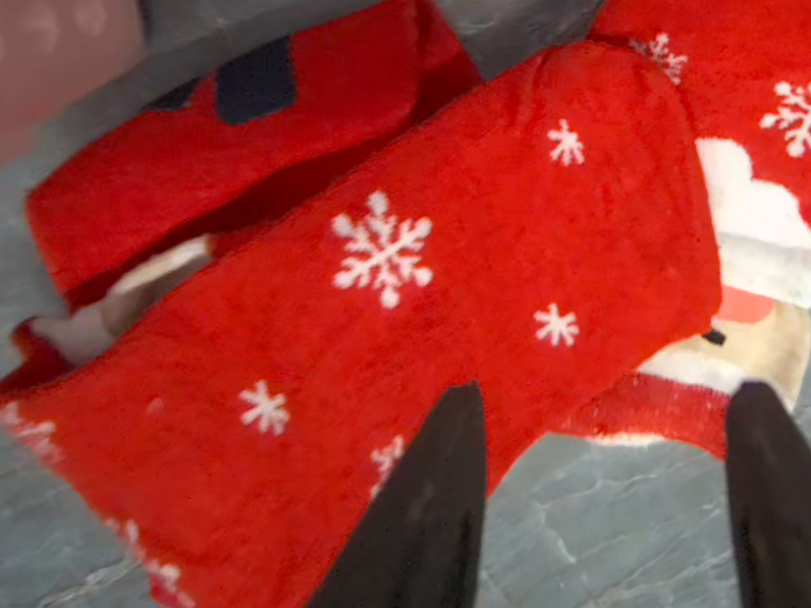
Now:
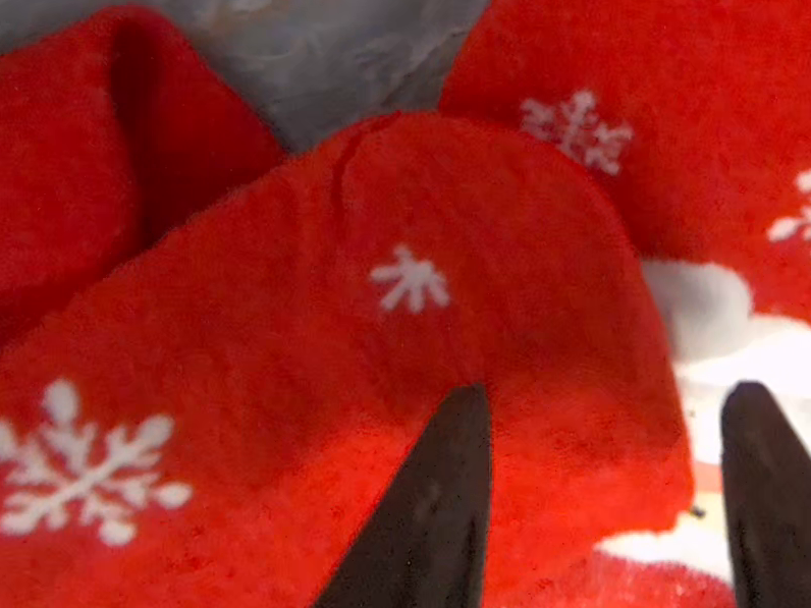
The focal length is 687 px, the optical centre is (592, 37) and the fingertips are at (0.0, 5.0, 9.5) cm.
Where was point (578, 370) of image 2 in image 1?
[658, 205]
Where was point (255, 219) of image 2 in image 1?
[488, 102]
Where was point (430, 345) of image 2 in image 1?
[576, 184]
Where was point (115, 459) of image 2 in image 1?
[402, 241]
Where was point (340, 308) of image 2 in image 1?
[528, 157]
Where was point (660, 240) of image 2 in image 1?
[702, 125]
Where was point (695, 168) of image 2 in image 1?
[720, 80]
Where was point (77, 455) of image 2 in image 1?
[384, 235]
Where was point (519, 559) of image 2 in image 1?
[616, 344]
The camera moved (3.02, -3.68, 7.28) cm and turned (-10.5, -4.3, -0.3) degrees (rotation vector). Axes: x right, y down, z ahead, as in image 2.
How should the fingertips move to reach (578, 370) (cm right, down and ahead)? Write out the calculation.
Match in image 1: (658, 205)
Lens distortion: small
Without the rotation = (658, 205) rotated by (10.5, 4.3, 0.3) degrees = (708, 77)
Parallax in y = 77 - 370 = -293 px
Pixels from centre = 77 - 37 = 40 px
Depth = (focal length · move down - pixels from centre · move ahead) / parallax = (687 · (-3.68) - 40 · 7.28) / (-293) = (-2528.16 - 291.2) / (-293) = -2819.36 / (-293) = 9.6 cm
Right of the camera ≈ -0.2 cm
Down from the camera ≈ 4.4 cm
Offset = (right, down, depth) - fingertips = (-0.2, 4.4, 9.6) - (0.0, 5.0, 9.5) = (-0.2, -0.6, 0.1) cm
Would closing now pinch that exact spot? yes
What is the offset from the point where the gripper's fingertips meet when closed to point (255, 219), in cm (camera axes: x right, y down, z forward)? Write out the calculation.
Match in image 1: (488, 102)
Lens distortion: small
Without the rotation = (488, 102) rotated by (10.5, 4.3, 0.3) degrees = (540, -25)
Parallax in x = 540 - 255 = 285 px
Pixels from centre = 540 - 592 = -52 px
Depth = (focal length · move right - pixels from centre · move ahead) / parallax = (687 · 3.02 - (-52) · 7.28) / 285 = (2074.74 - (-378.56)) / 285 = 2453.3 / 285 = 8.6 cm
Right of the camera ≈ -4.2 cm
Down from the camera ≈ 2.1 cm
Offset = (right, down, depth) - fingertips = (-4.2, 2.1, 8.6) - (0.0, 5.0, 9.5) = (-4.2, -2.9, -0.9) cm
Would closing now pinch that exact spot? no
